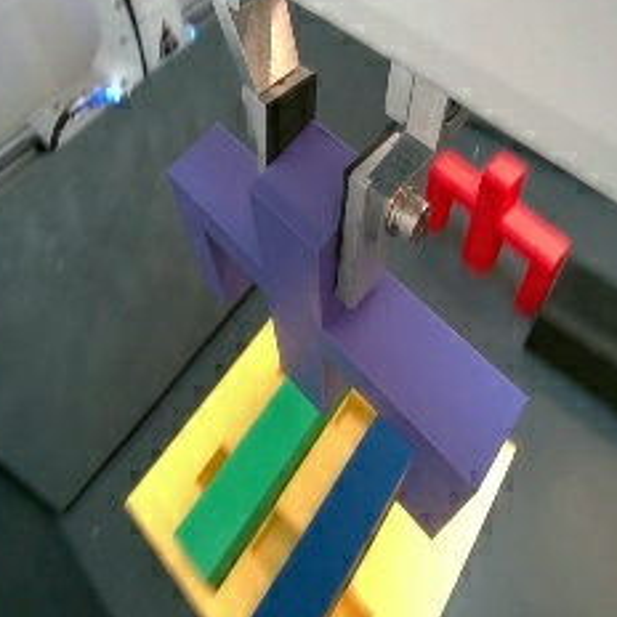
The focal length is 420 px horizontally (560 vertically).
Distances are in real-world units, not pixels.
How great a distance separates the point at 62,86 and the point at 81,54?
60 mm

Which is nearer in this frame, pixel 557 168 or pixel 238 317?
pixel 238 317

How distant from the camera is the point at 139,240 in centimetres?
42.9

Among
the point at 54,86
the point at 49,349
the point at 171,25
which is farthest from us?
the point at 54,86

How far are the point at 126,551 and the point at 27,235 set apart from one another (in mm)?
239

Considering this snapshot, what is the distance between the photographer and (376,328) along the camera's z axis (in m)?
0.15

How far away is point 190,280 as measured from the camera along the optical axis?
1.500 feet

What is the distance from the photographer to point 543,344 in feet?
1.40

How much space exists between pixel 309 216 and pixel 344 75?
49.3 centimetres

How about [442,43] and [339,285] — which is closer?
[442,43]

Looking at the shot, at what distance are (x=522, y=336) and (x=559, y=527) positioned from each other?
152mm

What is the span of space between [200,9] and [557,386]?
0.88 metres

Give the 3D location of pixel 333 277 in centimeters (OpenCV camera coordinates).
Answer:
(0.8, -0.8, 14.2)

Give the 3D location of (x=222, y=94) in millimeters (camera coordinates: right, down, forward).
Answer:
(-100, -184, 478)

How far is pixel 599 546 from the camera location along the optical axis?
1.165ft

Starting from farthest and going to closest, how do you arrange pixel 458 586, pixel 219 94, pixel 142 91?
pixel 219 94 → pixel 142 91 → pixel 458 586

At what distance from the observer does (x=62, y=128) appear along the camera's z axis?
63.4cm

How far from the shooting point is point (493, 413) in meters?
0.14

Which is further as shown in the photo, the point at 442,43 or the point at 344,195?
the point at 344,195

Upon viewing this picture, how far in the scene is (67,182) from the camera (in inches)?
15.56

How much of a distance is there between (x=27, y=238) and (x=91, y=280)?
0.06 metres

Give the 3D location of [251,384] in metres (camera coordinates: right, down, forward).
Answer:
(-0.053, 0.053, 0.385)

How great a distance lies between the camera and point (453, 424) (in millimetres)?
140
